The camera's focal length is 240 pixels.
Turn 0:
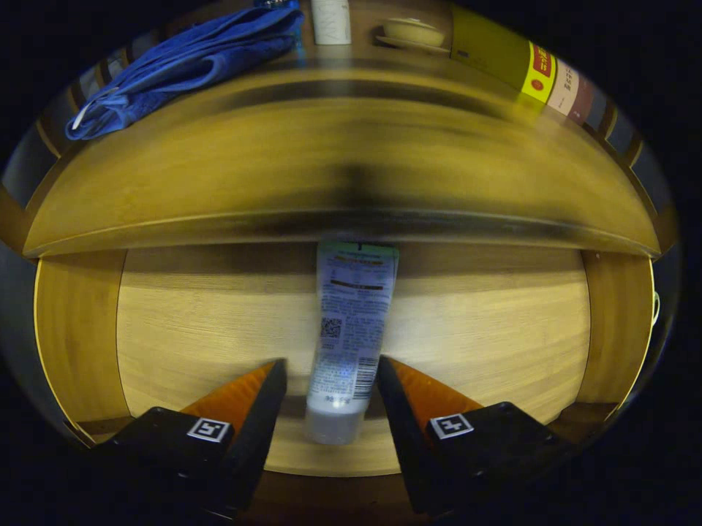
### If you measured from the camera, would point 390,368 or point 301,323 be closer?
point 390,368

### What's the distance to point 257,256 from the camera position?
Its depth is about 6.3 in.

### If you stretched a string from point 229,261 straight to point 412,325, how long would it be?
~5.5 in

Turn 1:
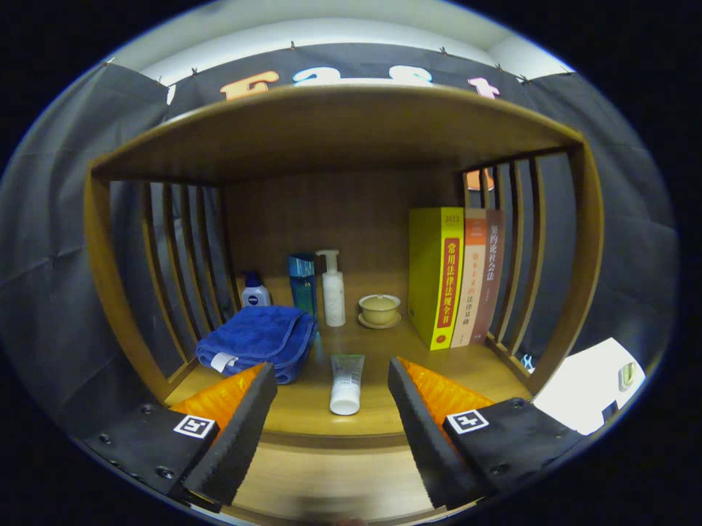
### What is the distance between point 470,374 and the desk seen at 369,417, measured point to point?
Best guess: 7.0 in.

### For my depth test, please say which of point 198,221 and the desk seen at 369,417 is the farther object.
Point 198,221, I'd say.

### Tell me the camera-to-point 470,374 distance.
About 11.9 in from the camera.

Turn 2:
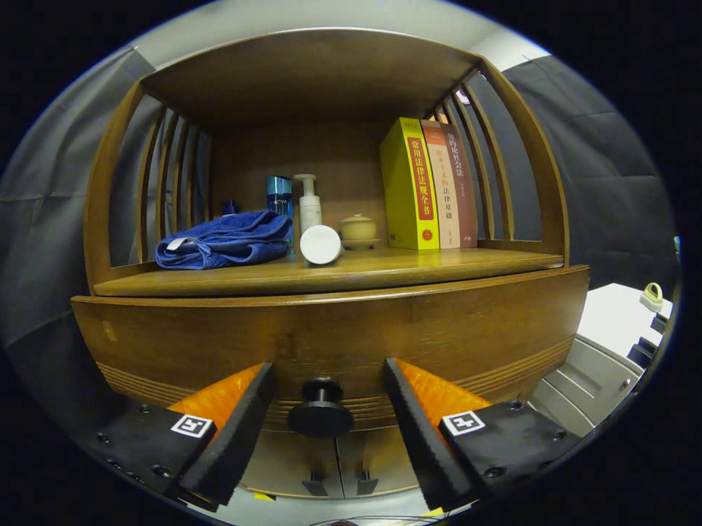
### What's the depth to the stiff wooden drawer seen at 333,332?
The depth is 5.6 in.

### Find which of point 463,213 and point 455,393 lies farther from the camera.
Point 463,213 is the more distant one.

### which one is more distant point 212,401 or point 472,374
That's point 472,374.

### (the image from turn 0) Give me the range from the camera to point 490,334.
Depth: 6.0 in.

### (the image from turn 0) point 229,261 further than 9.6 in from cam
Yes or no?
No.

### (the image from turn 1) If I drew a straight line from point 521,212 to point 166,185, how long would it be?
I get 21.4 in.

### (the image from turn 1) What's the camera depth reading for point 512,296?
Looks like 12.7 in.

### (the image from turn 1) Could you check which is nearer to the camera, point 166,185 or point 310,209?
Pretty sure it's point 166,185.

